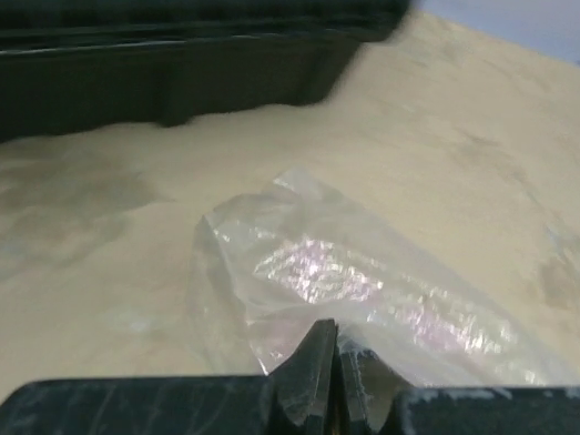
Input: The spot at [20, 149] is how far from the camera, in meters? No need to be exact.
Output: 0.29 meters.
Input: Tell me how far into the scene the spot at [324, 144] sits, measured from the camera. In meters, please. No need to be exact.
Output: 0.37 meters.
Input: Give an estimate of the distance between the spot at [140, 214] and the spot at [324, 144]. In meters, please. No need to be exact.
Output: 0.15 meters.
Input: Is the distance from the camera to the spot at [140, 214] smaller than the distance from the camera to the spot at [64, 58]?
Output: No.
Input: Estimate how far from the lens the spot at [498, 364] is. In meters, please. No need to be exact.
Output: 0.33 meters.
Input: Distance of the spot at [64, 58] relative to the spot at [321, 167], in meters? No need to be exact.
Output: 0.19 meters.
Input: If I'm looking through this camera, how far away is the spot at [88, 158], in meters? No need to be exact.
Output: 0.30 meters.
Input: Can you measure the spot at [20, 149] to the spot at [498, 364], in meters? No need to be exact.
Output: 0.33 meters.
